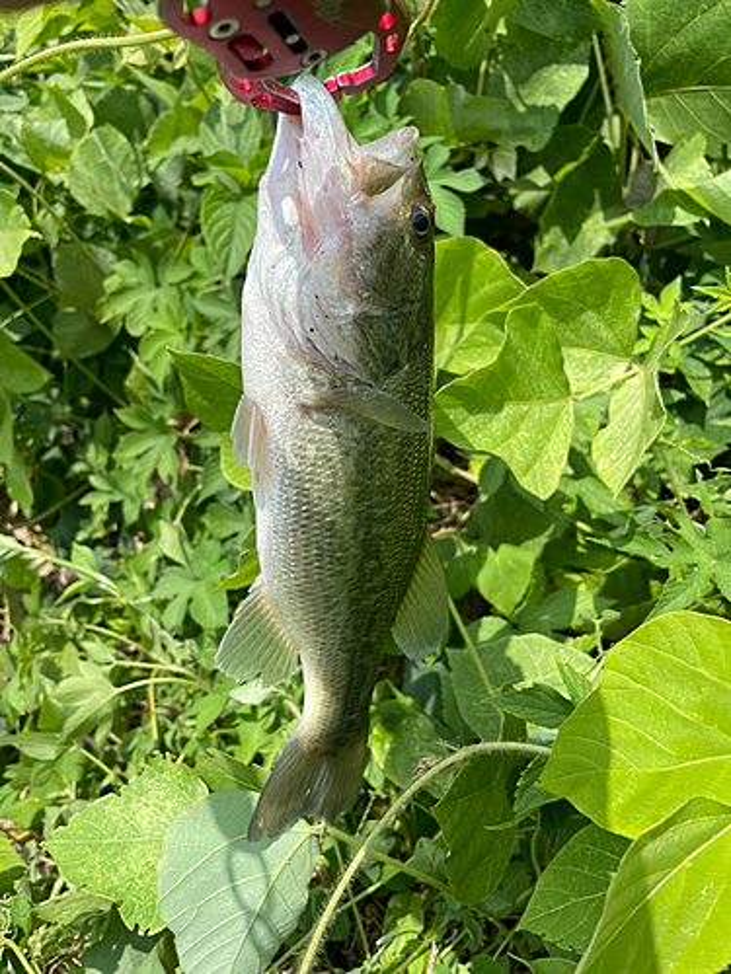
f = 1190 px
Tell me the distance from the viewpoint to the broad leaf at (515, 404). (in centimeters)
approximately 57.9 cm
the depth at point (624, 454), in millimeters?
approximately 573 mm
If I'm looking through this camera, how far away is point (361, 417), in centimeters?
approximately 50.0 cm
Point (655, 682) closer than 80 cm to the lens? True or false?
true
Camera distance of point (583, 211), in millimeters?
approximately 737 mm
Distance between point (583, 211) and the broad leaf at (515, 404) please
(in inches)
approximately 8.4 in
